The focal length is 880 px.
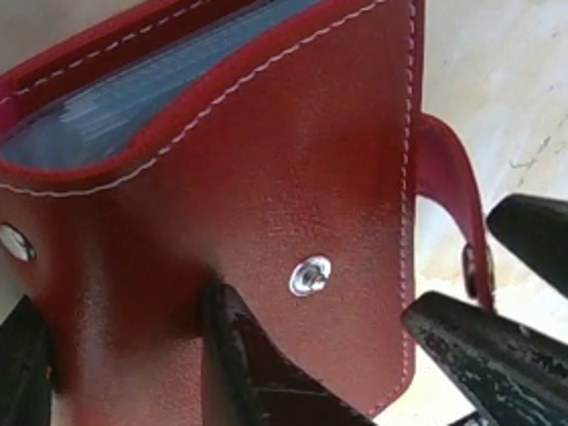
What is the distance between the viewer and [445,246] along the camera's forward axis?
0.221 m

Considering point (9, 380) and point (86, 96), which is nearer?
point (9, 380)

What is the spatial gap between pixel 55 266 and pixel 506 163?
13.3 centimetres

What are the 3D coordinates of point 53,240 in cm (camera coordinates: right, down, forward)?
(-3.1, 0.4, 11.5)

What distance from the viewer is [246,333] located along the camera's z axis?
123mm

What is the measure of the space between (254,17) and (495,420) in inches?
3.26

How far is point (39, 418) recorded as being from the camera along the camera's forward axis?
4.14 inches

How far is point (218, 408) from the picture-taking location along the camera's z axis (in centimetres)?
11.8

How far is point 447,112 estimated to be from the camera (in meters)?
0.195

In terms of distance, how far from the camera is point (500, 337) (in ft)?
0.485

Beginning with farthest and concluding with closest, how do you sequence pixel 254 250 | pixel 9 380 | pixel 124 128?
1. pixel 254 250
2. pixel 124 128
3. pixel 9 380

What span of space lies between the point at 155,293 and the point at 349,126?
0.135ft

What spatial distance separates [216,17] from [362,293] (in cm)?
6.3

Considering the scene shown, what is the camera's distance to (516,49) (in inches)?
7.83

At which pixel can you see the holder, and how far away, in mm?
(232, 173), 129 mm

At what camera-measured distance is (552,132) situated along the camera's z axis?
226 millimetres

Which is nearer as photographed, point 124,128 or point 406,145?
point 124,128

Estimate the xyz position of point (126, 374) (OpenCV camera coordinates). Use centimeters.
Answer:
(-2.5, 2.6, 13.9)
